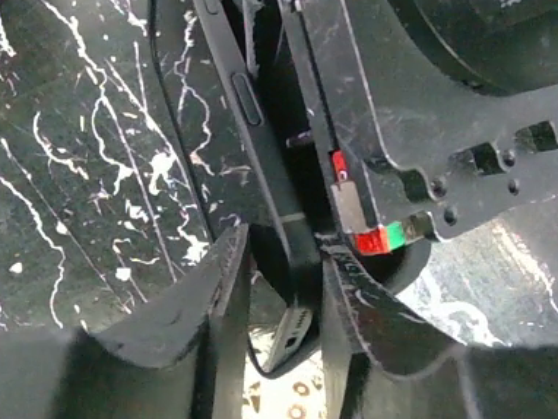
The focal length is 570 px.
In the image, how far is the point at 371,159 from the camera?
0.305ft

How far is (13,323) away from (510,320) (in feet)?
0.817

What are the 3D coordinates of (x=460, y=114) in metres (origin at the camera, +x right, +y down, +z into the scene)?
(0.032, -0.017, 0.099)

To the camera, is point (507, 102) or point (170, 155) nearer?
point (507, 102)

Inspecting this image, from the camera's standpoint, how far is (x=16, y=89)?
27.5cm

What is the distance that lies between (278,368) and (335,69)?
97 mm

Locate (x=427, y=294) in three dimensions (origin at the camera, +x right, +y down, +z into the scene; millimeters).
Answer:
(77, 44, 298)

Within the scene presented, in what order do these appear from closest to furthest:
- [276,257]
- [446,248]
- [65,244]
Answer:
[276,257]
[65,244]
[446,248]

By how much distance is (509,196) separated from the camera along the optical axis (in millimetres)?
112

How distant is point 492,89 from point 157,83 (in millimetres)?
214

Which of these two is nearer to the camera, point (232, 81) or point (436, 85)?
point (436, 85)

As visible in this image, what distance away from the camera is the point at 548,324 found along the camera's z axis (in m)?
0.306

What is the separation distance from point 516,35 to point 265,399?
227mm

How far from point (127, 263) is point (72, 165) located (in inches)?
2.14

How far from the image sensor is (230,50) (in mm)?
150

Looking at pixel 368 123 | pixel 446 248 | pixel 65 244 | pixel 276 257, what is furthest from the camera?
pixel 446 248

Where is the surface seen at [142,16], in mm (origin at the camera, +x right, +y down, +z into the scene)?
(-69, -98, 284)

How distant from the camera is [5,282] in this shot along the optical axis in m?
0.271

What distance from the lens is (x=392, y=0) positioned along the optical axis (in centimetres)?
9.1

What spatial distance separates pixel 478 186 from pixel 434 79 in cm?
2.4

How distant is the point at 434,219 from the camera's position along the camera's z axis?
101mm

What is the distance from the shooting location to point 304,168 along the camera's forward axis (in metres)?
0.135

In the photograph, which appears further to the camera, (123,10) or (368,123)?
(123,10)
